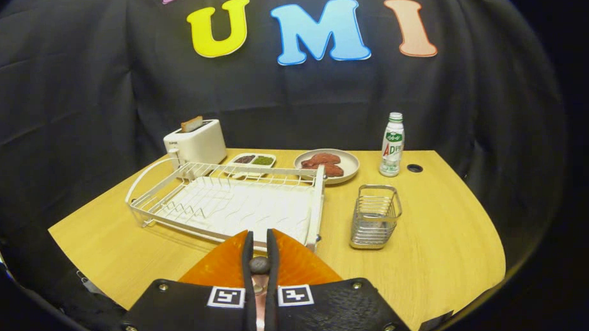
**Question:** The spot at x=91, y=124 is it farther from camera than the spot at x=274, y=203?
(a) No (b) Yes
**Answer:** (b)

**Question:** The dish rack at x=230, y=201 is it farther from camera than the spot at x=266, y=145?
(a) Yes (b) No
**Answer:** (b)

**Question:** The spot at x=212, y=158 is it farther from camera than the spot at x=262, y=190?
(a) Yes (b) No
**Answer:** (a)

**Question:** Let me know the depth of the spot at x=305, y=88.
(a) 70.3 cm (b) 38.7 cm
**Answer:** (a)

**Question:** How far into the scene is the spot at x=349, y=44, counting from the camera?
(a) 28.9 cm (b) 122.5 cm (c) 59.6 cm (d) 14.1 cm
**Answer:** (c)

